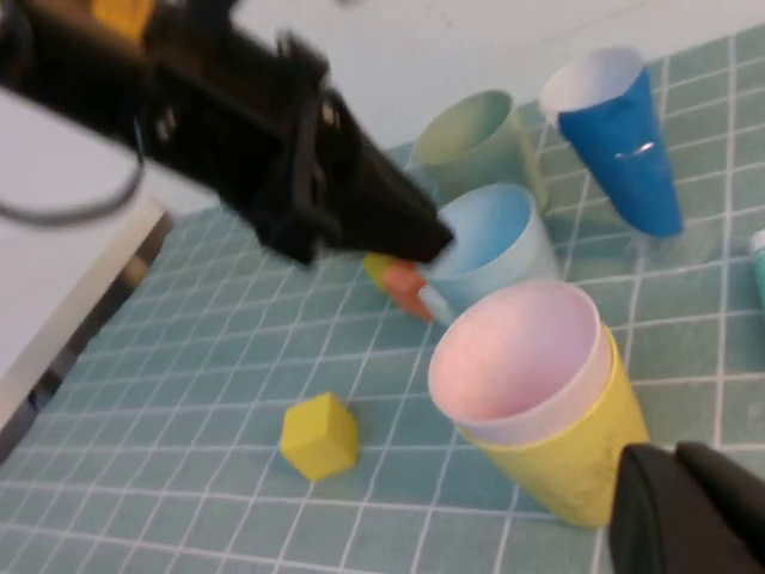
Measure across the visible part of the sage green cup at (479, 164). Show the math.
True size ≈ 7.0 cm
Edges: (438, 183), (530, 142)
Size in the image = √((530 - 438)² + (183 - 142)²) = 101 px
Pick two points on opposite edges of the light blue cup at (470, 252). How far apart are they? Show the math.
True size ≈ 7.9 cm
Edges: (420, 273), (542, 223)
Size in the image = √((542 - 420)² + (273 - 223)²) = 132 px
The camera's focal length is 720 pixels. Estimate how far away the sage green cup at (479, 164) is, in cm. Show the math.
Distance from the camera = focal length · true size / size in the image = 720 · 7.0 / 101 = 49.9 cm
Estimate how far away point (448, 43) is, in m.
0.67
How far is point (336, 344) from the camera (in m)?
0.57
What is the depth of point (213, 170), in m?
0.27
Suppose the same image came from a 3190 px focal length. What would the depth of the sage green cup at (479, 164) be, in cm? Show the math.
Distance from the camera = focal length · true size / size in the image = 3190 · 7.0 / 101 = 221.1 cm
